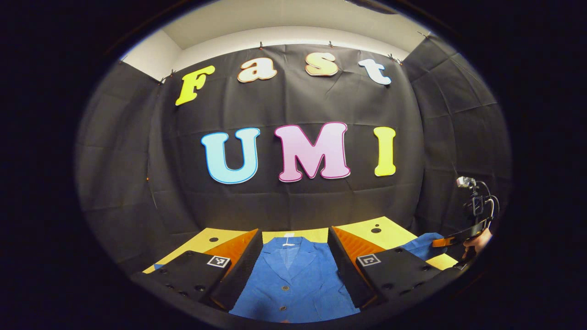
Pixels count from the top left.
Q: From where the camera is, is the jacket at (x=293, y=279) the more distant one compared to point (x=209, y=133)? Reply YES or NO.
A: NO
